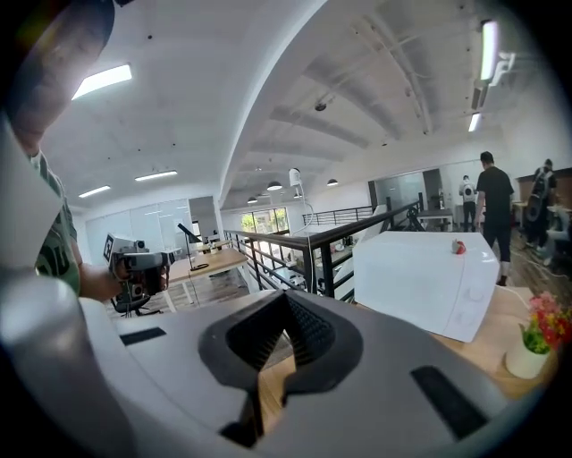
Estimate the depth separation of the point at <335, 190> relative to the point at <355, 187>. Reply in plain English.
In this image, the point at <335, 190> is behind the point at <355, 187> by roughly 98 centimeters.
Quick sanity check: the black railing near <313, 247> more than 100 centimeters out from the camera? (Y/N)
N
I'd like the distance from the camera to the point at <399, 204>. Reply in plain English.
From the viewpoint of this photo, the point at <399, 204> is 561 centimeters away.
I want to know how far the point at <164, 249> is from the camera. Reply in plain English.
From the viewpoint of this photo, the point at <164, 249> is 358 centimeters away.
Pick the nearer of the point at <263, 158> and the point at <174, 225>. Reply in plain English.
Of the point at <263, 158> and the point at <174, 225>, nearest the camera position is the point at <174, 225>.
So how far away from us is the point at <205, 193> in this picture? Reply in plain English.
Seen from the camera, the point at <205, 193> lies at a depth of 428 centimeters.
How far do you reckon the point at <399, 204> is from the black railing near <313, 247>? Reply in plain English.
The segment joining the point at <399, 204> and the black railing near <313, 247> has a length of 740 centimeters.
how far is it the point at <335, 190> to the point at <205, 193>
Reply in plain English.
distance from the point at <335, 190> to the point at <205, 193> is roughly 656 centimeters
